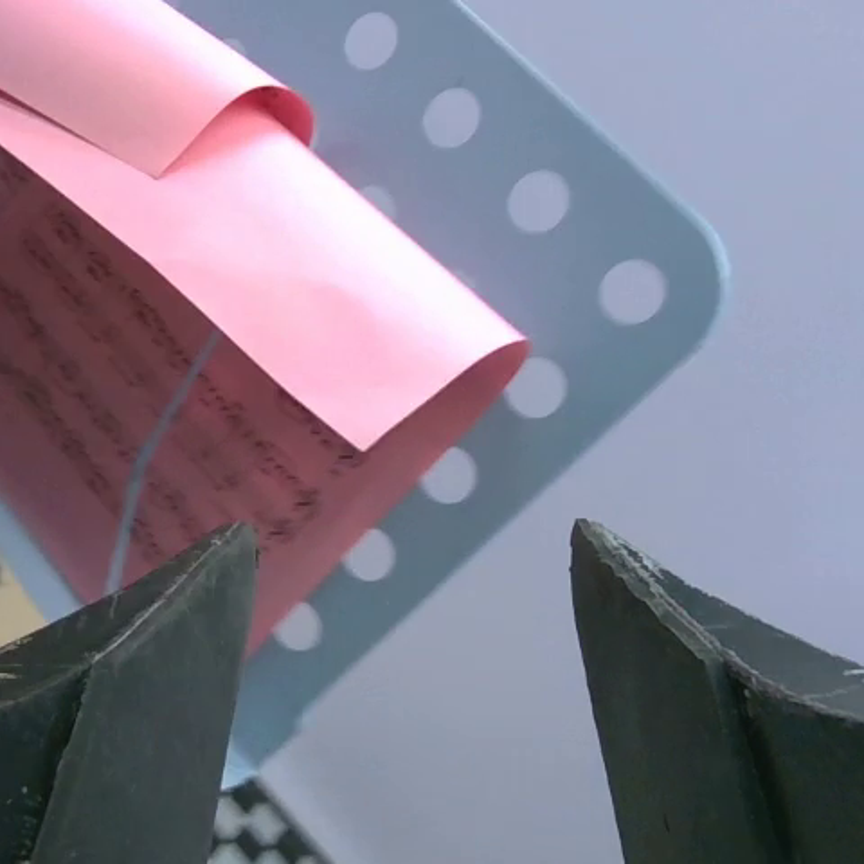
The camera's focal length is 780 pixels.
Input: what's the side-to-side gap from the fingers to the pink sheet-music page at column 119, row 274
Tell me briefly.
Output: 4.6in to the left or so.
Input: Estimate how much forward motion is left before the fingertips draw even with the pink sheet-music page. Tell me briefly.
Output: Roughly 7.1in ahead of the tips.
